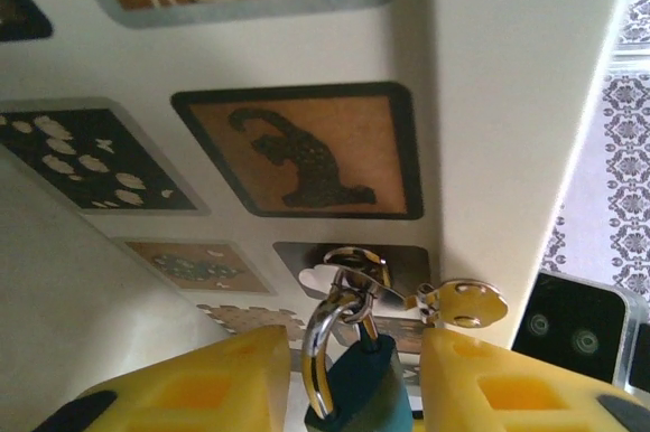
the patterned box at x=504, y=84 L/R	right
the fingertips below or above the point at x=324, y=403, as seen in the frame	above
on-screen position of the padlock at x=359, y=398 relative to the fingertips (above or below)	below
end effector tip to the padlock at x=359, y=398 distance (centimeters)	1
